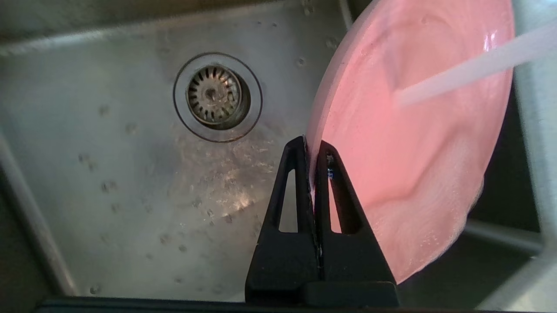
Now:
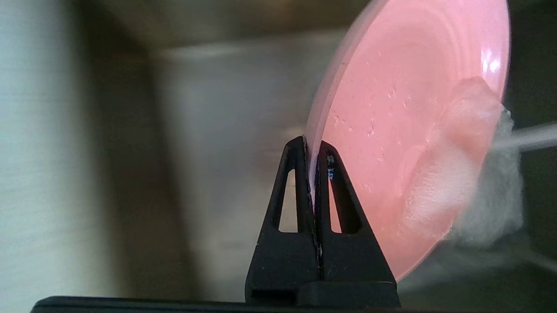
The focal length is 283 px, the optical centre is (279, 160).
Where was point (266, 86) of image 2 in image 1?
[130, 88]
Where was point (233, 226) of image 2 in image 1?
[119, 250]
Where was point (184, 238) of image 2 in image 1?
[52, 280]
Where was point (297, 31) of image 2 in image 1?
[156, 24]
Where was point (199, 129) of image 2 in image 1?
[51, 149]
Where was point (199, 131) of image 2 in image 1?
[50, 150]
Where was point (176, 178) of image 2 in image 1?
[26, 212]
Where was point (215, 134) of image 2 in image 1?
[74, 151]
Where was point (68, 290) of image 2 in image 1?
out of view
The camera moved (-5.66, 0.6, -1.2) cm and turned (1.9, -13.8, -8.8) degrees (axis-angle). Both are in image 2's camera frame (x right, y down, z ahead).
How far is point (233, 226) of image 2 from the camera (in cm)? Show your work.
Match in image 1: (119, 250)
Lens distortion: small
With the camera's turn undone = (119, 250) rotated by (-1.9, 13.8, 8.8) degrees = (187, 232)
Disparity in x = 187 - 233 = -46 px
Pixels from centre = 187 - 279 = -92 px
Depth = (focal length * move right - pixels from centre * move ahead) / disparity = (283 * (-5.66) - (-92) * (-1.2)) / (-46) = (-1601.78 - 110.4) / (-46) = -1712.18 / (-46) = 37.2 cm
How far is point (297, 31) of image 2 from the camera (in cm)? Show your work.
Match in image 1: (156, 24)
Lens distortion: small
With the camera's turn undone = (156, 24) rotated by (-1.9, 13.8, 8.8) degrees = (251, 32)
Disparity in x = 251 - 297 = -46 px
Pixels from centre = 251 - 279 = -28 px
Depth = (focal length * move right - pixels from centre * move ahead) / disparity = (283 * (-5.66) - (-28) * (-1.2)) / (-46) = (-1601.78 - 33.6) / (-46) = -1635.38 / (-46) = 35.6 cm
